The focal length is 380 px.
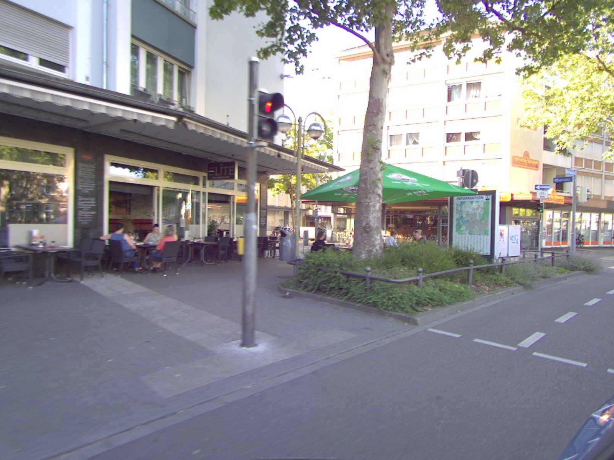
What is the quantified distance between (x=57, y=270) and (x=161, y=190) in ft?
12.5

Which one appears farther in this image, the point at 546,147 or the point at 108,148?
the point at 546,147

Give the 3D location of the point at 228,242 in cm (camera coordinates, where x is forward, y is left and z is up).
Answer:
(1294, 270, -41)

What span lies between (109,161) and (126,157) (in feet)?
1.50

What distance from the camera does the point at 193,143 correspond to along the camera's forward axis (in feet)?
37.0

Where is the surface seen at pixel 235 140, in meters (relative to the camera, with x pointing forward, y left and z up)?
(9.95, 1.89, 2.27)

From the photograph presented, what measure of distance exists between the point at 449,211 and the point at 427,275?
5.99m

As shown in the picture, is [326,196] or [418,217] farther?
[418,217]

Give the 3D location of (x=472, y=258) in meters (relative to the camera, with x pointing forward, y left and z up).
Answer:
(9.68, -4.15, -0.69)

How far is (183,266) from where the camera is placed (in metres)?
11.2

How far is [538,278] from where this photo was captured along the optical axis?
945 centimetres

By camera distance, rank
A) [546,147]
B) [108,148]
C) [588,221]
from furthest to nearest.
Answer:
[588,221] > [546,147] > [108,148]

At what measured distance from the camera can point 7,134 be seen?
7.97m

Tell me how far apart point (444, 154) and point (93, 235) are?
2404cm

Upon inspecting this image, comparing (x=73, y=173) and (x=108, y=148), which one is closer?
(x=73, y=173)

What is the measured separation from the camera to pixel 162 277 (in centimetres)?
910

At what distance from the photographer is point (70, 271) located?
27.5 ft

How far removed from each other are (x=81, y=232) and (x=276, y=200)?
47.8 metres

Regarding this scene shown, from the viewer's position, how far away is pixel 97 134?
9.67 meters

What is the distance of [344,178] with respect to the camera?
11.1m

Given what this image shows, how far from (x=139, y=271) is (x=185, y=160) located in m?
4.35

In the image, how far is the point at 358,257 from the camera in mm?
8633

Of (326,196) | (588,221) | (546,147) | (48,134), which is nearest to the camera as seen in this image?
(48,134)
